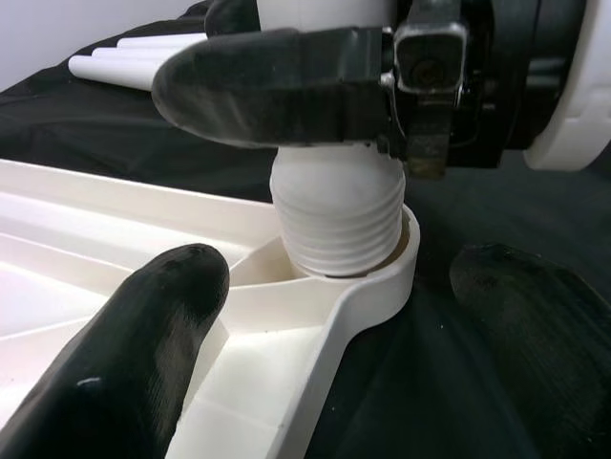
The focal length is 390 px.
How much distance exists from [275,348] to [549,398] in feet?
0.40

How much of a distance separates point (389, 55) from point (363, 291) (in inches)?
3.80

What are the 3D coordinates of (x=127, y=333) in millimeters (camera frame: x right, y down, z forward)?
(-29, 17, 61)

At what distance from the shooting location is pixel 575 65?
7.3cm

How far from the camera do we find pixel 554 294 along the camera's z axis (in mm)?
68

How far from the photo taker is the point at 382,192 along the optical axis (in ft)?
0.43

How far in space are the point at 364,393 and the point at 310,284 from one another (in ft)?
0.15

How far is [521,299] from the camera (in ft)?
0.24

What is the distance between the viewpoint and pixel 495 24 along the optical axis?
0.07 metres

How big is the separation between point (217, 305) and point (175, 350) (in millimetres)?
25

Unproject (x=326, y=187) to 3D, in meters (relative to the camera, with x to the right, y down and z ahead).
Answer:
(0.005, -0.013, 0.127)

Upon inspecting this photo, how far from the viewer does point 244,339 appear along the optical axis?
0.18 metres

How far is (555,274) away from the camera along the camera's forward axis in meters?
0.07

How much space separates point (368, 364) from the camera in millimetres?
161

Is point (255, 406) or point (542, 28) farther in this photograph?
point (255, 406)

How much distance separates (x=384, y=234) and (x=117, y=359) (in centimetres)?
10.5

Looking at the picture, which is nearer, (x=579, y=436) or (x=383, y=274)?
(x=579, y=436)

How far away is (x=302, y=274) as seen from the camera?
0.536 feet

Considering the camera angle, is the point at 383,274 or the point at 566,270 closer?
the point at 566,270

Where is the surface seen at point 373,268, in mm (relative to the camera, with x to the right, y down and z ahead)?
(25, 16, 153)
